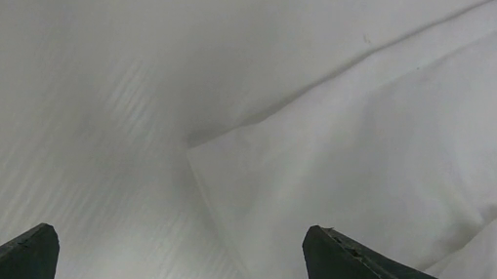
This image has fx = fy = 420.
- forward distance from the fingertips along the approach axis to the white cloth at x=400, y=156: 7.6 centimetres.
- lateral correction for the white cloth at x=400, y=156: Right 11.5 centimetres.
